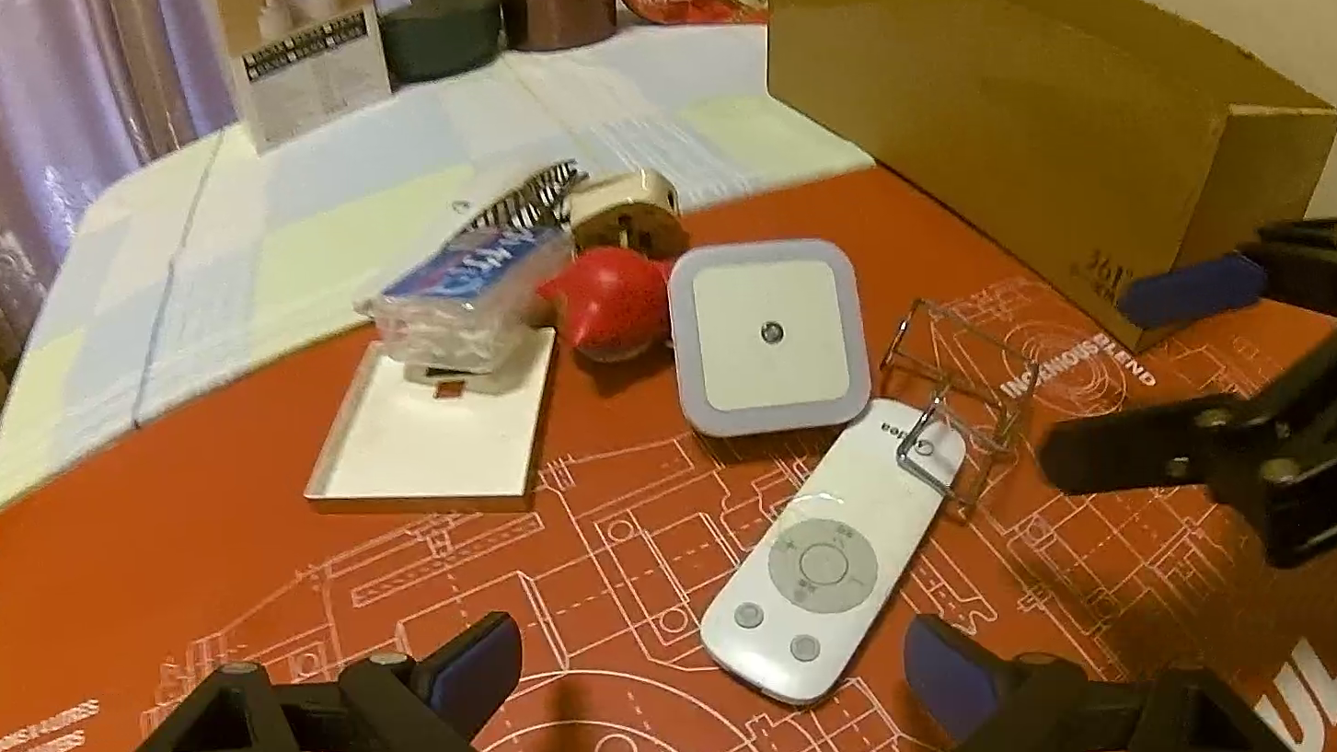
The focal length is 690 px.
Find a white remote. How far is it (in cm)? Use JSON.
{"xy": [790, 619], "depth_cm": 18.7}
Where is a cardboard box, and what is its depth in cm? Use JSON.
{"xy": [1108, 138], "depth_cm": 24.4}
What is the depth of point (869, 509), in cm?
21.2
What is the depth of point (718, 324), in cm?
22.9
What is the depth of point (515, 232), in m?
0.294
